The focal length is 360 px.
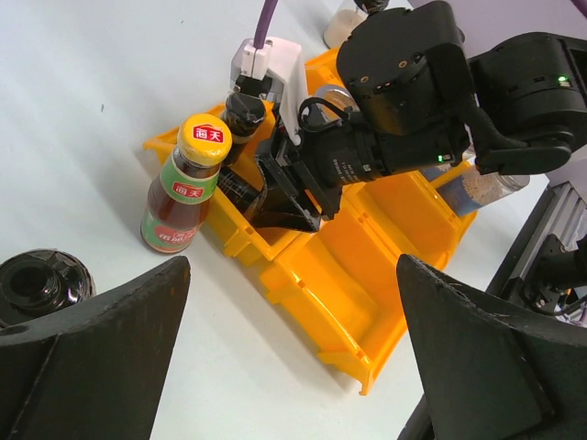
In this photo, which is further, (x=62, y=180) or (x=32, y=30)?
(x=32, y=30)

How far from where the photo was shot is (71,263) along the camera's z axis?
23.9 centimetres

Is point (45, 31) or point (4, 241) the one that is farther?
point (45, 31)

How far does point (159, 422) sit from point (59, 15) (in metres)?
0.459

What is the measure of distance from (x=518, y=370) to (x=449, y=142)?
207mm

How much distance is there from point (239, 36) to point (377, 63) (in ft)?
1.320

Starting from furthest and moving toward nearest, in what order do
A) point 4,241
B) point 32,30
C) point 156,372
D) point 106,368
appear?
point 32,30 → point 4,241 → point 156,372 → point 106,368

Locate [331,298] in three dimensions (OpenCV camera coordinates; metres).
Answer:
(0.043, 0.092, 0.439)

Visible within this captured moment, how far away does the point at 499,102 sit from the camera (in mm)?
233

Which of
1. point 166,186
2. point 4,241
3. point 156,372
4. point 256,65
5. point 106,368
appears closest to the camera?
point 106,368

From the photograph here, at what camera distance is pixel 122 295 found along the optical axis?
3.93 inches

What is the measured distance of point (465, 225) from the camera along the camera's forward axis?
530 mm

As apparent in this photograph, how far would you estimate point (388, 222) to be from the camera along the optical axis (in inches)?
20.86

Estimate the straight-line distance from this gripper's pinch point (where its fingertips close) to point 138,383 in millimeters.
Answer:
71

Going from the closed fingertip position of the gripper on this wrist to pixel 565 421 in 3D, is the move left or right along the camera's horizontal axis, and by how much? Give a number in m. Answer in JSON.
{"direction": "right", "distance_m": 0.048}

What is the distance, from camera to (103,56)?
422 millimetres

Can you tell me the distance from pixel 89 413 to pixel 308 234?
30.4cm

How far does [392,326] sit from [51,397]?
15.09 inches

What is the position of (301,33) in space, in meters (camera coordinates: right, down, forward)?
(0.008, -0.322, 0.604)

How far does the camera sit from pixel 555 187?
82.6 cm

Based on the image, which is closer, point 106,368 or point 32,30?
point 106,368

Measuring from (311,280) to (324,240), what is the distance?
5.4 centimetres

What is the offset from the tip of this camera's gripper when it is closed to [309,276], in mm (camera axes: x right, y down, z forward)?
(18, 47, 287)

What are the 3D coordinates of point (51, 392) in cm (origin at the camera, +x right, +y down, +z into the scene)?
(-4.6, 3.2, 6.6)

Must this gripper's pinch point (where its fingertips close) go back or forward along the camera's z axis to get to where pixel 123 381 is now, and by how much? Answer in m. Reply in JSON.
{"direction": "back", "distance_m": 0.056}

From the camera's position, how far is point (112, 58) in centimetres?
42.6

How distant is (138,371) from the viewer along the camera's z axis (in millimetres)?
102
